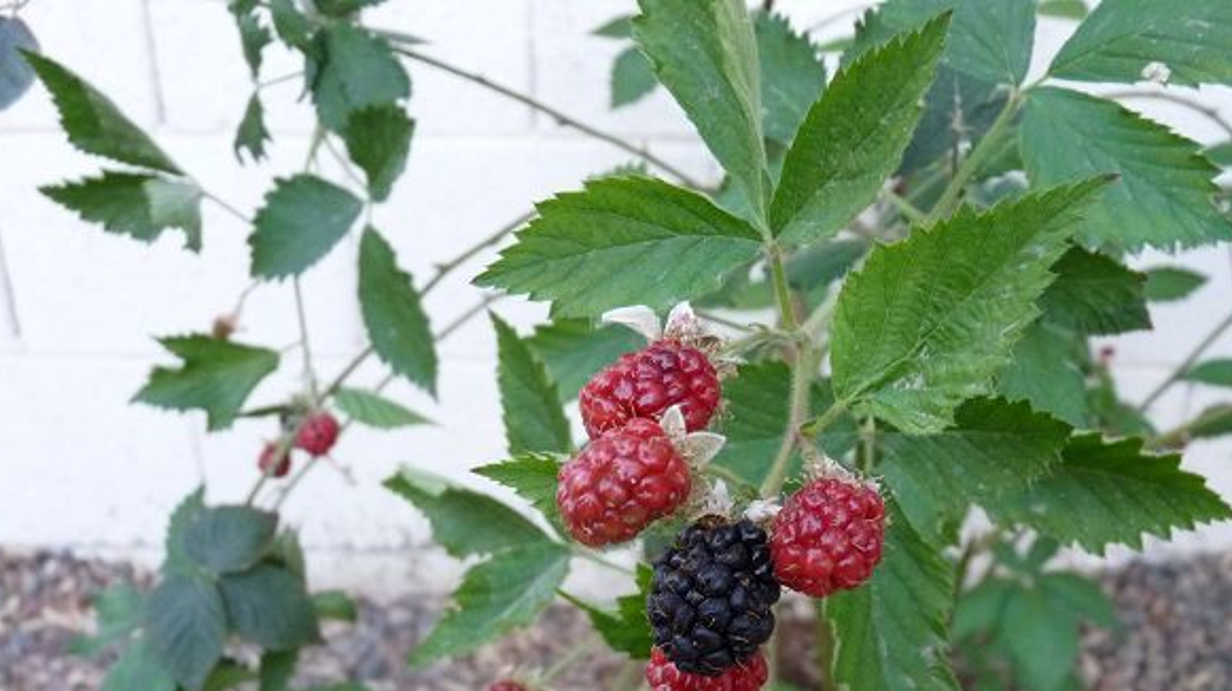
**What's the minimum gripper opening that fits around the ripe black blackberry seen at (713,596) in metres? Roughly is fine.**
0.02 m.

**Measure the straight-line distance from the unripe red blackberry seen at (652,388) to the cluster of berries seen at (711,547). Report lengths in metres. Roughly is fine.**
0.03 m.

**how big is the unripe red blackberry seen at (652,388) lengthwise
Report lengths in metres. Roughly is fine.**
0.02 m.

